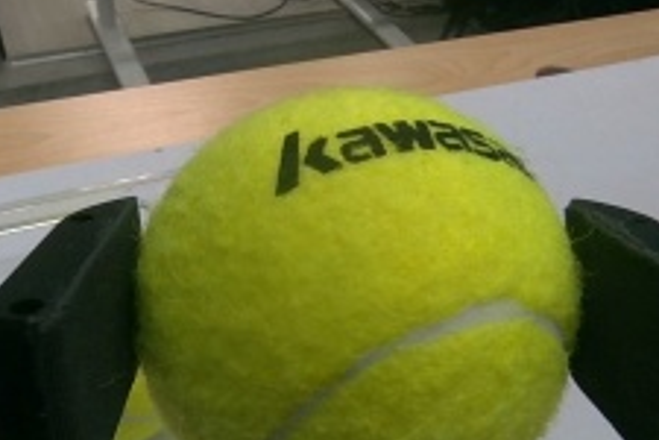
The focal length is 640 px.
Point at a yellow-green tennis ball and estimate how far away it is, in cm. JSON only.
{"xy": [355, 306], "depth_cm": 6.6}
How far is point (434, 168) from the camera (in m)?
0.071
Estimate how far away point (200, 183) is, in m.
0.076
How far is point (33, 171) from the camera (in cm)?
35.2
